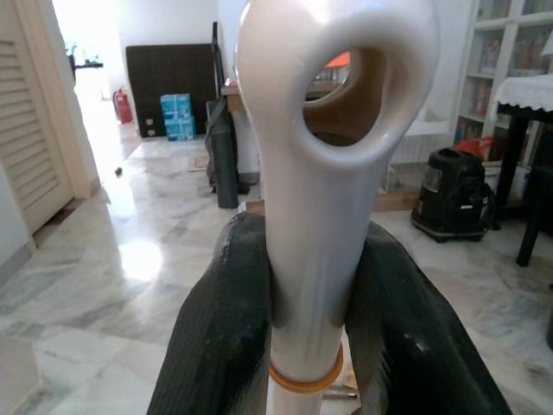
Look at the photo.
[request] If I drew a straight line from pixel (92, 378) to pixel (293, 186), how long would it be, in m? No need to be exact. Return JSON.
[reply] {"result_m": 1.23}
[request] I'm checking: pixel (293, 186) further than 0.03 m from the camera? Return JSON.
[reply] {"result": true}
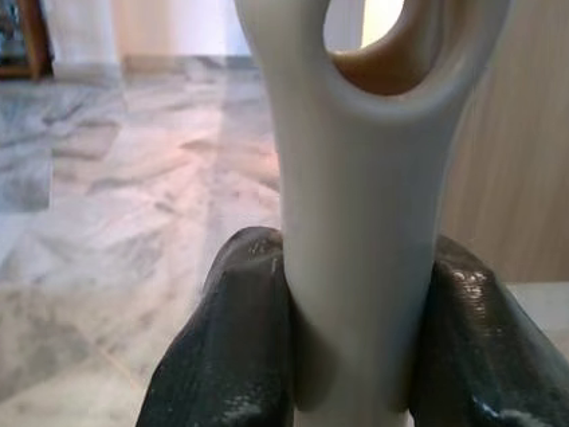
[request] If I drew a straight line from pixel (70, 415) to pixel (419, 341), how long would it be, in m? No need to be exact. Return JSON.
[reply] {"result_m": 1.05}
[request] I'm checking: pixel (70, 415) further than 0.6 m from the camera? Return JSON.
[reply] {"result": true}
